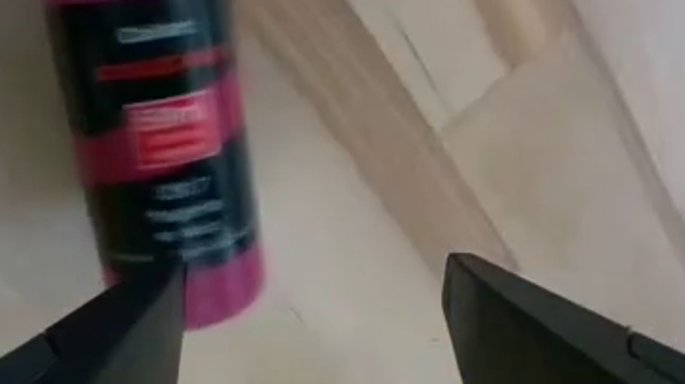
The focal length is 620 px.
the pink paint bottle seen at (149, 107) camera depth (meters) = 0.100
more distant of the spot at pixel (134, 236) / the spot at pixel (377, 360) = spot at pixel (377, 360)
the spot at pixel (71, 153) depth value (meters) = 0.130
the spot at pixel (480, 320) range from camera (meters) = 0.096
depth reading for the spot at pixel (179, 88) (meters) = 0.101
